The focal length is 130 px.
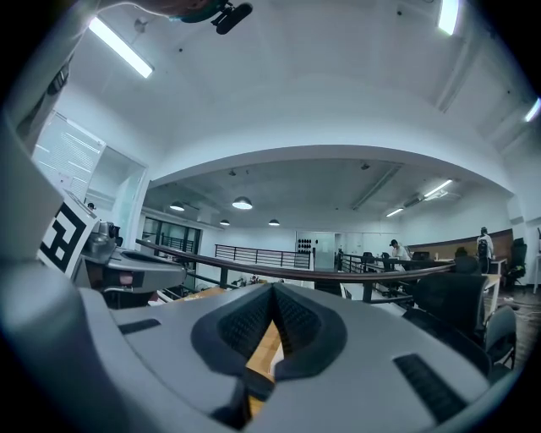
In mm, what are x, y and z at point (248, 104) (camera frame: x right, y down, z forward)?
(-386, -1820, 1591)

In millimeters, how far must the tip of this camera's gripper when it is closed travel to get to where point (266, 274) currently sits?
962

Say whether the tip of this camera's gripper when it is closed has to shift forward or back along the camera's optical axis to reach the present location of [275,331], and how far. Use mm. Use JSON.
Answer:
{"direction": "forward", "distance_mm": 385}

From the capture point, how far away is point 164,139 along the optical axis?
1909 millimetres

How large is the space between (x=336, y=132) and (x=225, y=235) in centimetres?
667.6

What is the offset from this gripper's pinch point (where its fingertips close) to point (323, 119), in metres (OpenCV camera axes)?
(0.571, -1.171, 1.048)

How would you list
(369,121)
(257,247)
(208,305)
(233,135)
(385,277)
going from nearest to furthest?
(208,305) < (385,277) < (369,121) < (233,135) < (257,247)

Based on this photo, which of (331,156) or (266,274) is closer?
(266,274)

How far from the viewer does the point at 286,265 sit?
19.275ft

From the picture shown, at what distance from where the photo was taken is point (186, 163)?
1.60 m

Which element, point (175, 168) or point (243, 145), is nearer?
point (243, 145)

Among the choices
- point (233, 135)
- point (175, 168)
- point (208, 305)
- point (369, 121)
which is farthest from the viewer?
point (175, 168)

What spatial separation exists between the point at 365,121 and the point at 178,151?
2785mm

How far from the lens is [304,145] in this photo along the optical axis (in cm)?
112.5

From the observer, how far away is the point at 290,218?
225.21 inches

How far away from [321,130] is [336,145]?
0.25 meters

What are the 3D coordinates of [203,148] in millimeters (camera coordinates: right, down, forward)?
(-999, -1032, 1571)

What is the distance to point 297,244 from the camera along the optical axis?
19.471 ft

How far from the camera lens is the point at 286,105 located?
4.444 ft

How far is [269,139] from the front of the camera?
125.9 centimetres

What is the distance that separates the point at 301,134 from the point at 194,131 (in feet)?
6.34

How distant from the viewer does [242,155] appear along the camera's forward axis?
1.32m

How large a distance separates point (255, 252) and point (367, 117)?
6.24 meters

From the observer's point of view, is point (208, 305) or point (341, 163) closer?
point (208, 305)

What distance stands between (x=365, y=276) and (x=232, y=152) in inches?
69.93

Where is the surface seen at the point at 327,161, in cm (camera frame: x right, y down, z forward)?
(129.5, -138.8, 272.4)

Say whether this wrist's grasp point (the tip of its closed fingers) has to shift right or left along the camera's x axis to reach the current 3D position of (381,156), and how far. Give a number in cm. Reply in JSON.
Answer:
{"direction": "right", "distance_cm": 115.2}
